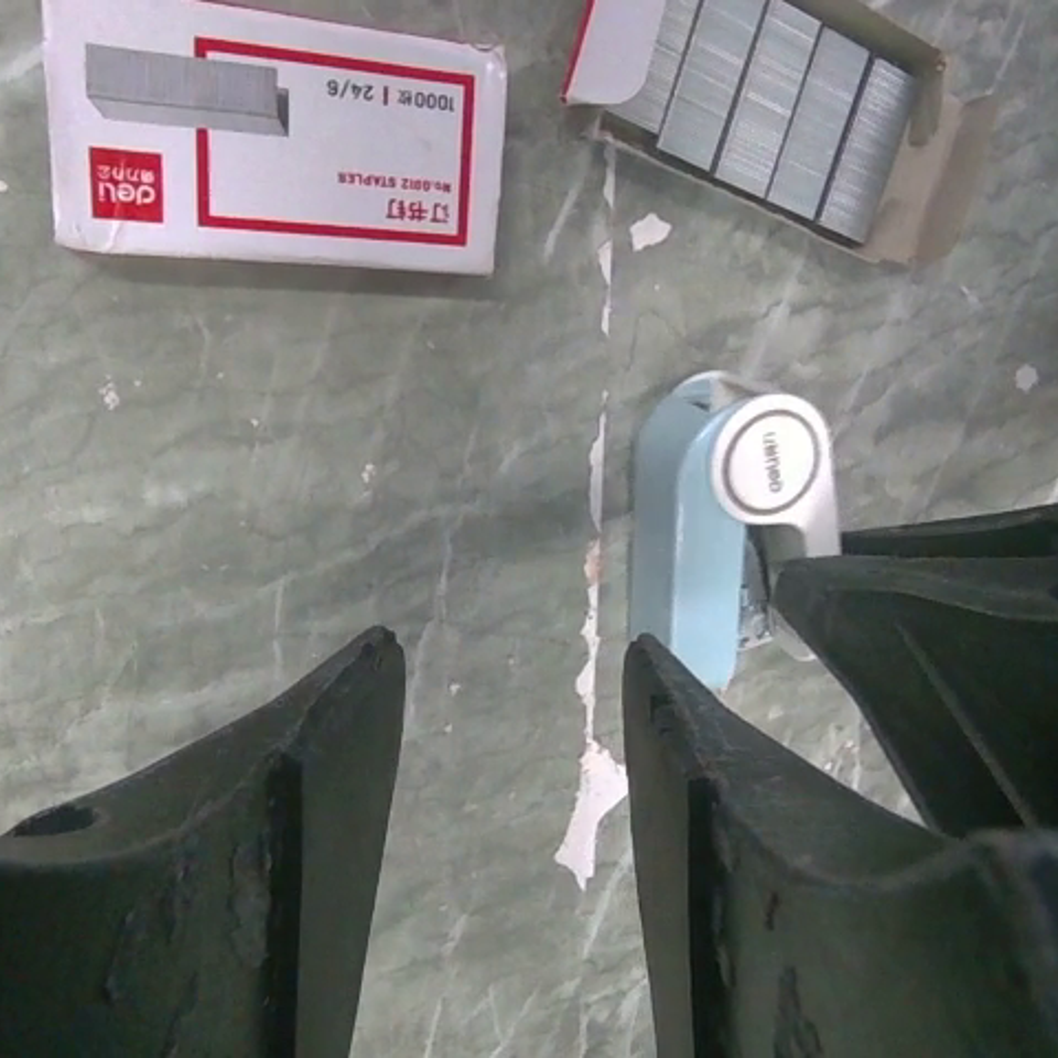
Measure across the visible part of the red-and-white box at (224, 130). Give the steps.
Actual size ≈ 6.8 cm
Edge pixels: (49, 120), (502, 147)
Apparent size = √((502 - 49)² + (147 - 120)²) = 454 px
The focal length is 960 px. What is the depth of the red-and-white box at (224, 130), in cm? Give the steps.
Distance = focal length × actual size / apparent size = 960 × 6.8 / 454 = 14.4 cm
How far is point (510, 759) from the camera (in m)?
0.21
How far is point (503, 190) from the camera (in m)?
0.18
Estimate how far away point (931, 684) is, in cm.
16.3
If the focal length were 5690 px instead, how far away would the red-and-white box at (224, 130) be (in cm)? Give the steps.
Distance = focal length × actual size / apparent size = 5690 × 6.8 / 454 = 85.2 cm
